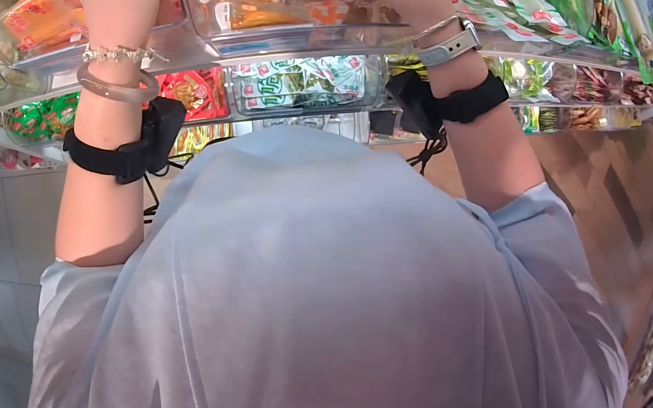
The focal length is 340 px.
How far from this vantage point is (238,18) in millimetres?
289

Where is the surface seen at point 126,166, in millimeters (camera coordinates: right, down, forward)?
(-151, -27, 226)

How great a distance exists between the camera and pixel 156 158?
0.901 ft

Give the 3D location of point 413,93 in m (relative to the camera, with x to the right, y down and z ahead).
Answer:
(0.081, -0.097, 0.290)

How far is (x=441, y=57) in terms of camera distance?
0.778 ft

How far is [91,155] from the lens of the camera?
0.664 ft

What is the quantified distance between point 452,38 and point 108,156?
0.906ft

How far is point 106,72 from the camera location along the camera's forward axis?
0.175 m

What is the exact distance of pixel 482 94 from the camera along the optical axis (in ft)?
0.831

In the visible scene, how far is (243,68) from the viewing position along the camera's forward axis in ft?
1.843

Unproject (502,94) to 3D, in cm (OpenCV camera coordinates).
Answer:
(15.4, -8.7, 25.3)

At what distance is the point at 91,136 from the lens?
0.196 meters

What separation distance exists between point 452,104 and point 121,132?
0.264m

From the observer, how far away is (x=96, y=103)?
0.614 feet

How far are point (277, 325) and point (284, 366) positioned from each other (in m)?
0.023
